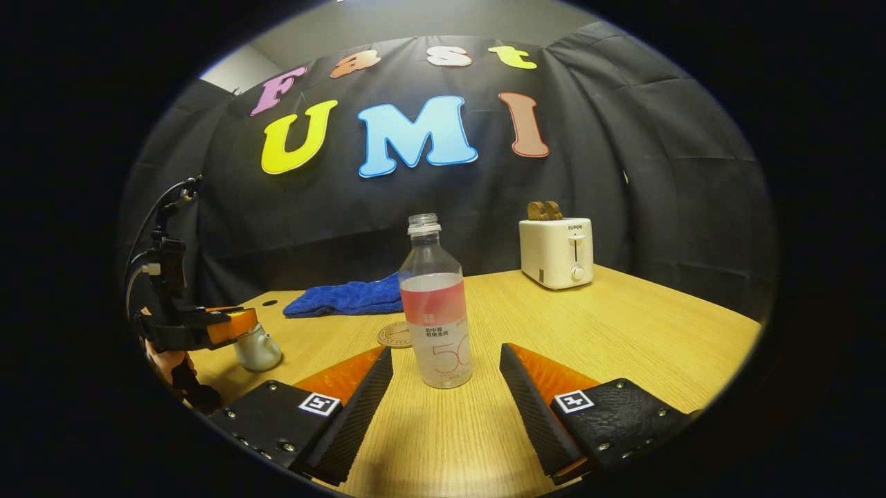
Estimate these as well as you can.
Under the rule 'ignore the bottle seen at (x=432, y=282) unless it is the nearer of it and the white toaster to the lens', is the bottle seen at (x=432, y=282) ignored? no
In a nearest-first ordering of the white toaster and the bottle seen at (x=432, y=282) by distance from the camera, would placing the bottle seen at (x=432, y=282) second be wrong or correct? wrong
